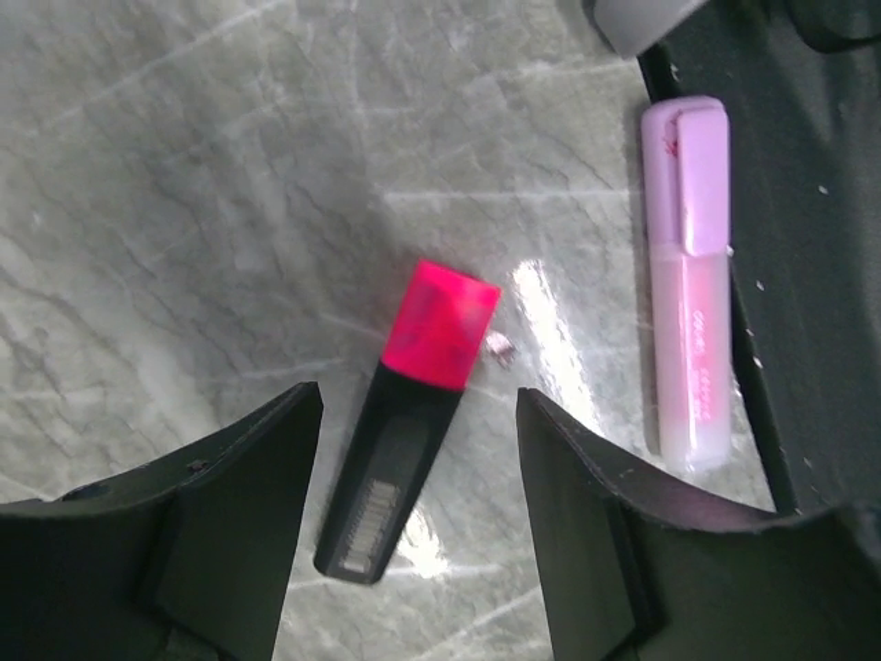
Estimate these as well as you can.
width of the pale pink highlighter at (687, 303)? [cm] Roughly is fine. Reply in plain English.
Maybe 2 centimetres.

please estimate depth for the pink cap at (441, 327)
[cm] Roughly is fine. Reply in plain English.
The camera is 15 centimetres from the pink cap at (441, 327).

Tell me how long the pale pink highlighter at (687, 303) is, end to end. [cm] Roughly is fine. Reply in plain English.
close to 12 centimetres

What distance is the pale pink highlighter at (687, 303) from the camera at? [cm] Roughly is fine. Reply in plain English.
Maybe 16 centimetres.

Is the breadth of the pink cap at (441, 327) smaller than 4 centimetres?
Yes.

